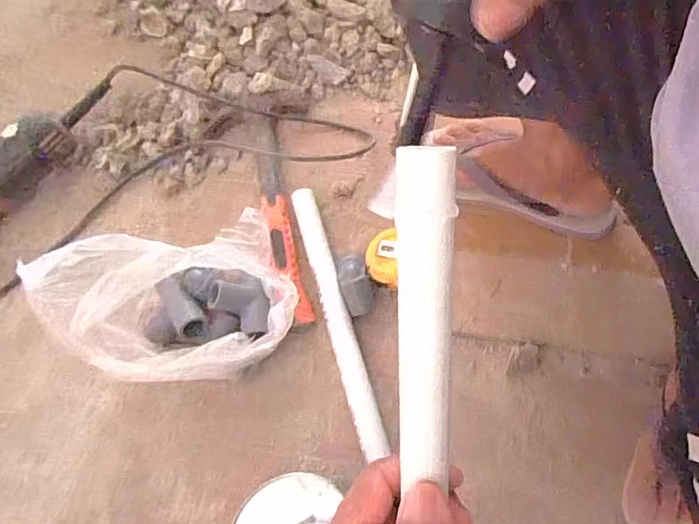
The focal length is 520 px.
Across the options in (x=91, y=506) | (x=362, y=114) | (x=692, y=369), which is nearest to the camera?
(x=692, y=369)

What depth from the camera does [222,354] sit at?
52.9cm

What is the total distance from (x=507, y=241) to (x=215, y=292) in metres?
0.32

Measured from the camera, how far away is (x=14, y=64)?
2.661 ft

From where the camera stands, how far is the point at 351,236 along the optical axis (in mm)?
618

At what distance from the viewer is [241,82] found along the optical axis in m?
0.69

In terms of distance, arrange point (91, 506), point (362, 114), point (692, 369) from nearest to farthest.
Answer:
point (692, 369), point (91, 506), point (362, 114)

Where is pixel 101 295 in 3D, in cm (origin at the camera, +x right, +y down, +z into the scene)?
(-22.4, 3.1, 53.4)

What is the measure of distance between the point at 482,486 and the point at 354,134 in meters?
0.44

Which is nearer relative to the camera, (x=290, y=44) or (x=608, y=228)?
(x=608, y=228)

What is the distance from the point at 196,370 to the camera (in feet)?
1.76

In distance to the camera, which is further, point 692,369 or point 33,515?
point 33,515

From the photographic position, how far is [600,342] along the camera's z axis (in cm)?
51.5

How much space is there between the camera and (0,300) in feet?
2.14

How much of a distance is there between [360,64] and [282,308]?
1.172 ft

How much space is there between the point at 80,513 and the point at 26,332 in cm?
20.3

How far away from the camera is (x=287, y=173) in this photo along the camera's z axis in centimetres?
64.2

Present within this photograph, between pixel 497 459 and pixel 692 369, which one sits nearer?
pixel 692 369

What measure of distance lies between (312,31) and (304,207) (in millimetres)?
253

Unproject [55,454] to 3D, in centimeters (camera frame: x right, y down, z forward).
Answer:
(-28.4, 19.1, 58.3)

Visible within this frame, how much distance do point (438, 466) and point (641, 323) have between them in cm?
39.5

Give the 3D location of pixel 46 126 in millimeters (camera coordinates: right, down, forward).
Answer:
(-339, -158, 664)

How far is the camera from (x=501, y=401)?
521mm
